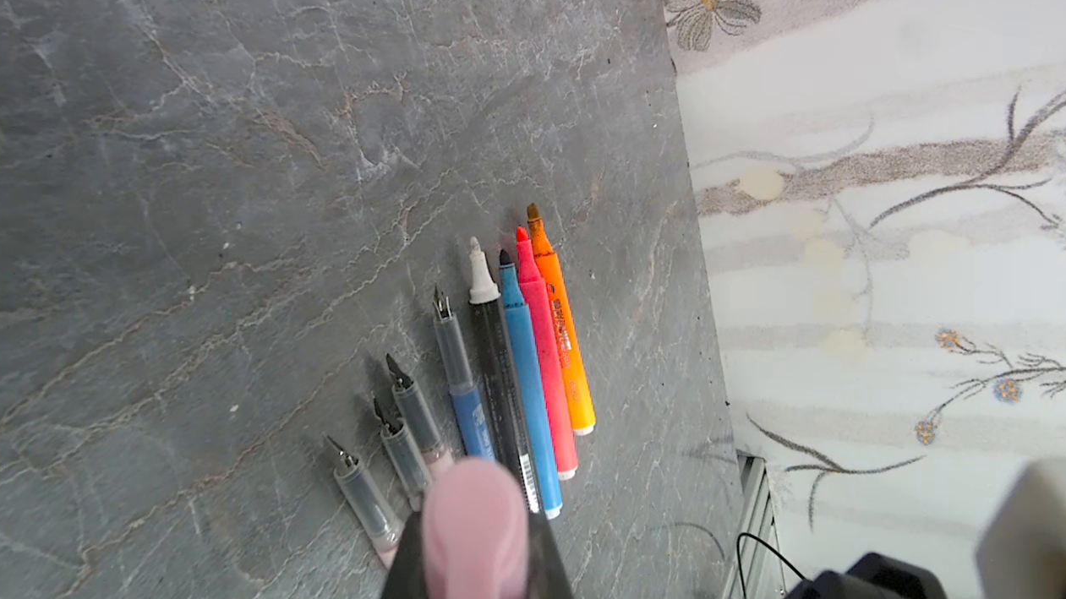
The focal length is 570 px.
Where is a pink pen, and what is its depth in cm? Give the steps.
Position in the image: (475, 521)
Endpoints: (427, 592), (526, 592)
Size in pixels = 526 - 427 = 99 px
True size ≈ 1.2 cm
Distance = focal length · true size / size in pixels = 570 · 1.2 / 99 = 6.9 cm
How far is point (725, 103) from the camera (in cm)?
64.6
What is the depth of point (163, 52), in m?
0.155
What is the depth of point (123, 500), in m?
0.134
